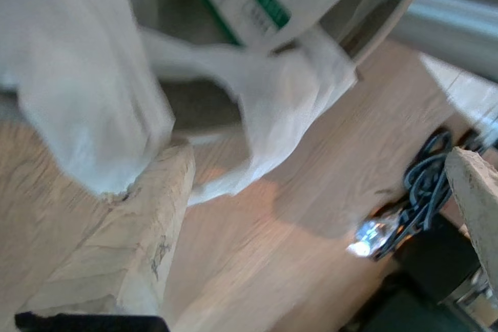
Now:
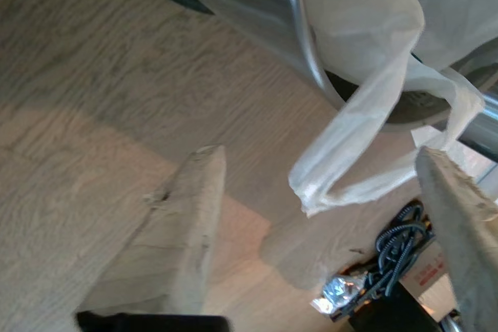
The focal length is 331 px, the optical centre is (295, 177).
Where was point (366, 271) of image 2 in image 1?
[400, 209]
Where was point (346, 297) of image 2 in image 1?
[381, 238]
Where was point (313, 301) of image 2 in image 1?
[349, 246]
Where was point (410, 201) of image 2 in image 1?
[435, 130]
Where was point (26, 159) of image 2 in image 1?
out of view
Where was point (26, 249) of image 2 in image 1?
[34, 258]
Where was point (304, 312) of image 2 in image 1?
[342, 258]
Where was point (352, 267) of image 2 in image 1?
[384, 207]
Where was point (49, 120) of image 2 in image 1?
out of view
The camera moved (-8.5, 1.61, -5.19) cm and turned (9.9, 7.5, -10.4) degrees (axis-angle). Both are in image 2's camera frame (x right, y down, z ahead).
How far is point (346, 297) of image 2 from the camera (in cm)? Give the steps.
In image 1: (381, 238)
Lens distortion: small
Without the rotation = (381, 238) rotated by (-9.9, -7.5, 10.4) degrees = (321, 309)
Disparity in x = 321 - 346 = -25 px
Pixels from centre = 321 - 295 = 26 px
Depth = (focal length * move right - pixels from centre * move ahead) / disparity = (331 * (-8.5) - 26 * (-5.19)) / (-25) = (-2813.5 - (-134.94)) / (-25) = -2678.56 / (-25) = 107.1 cm
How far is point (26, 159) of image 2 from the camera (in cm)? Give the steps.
In image 1: out of view, so can't triangulate
Depth: about 37.9 cm
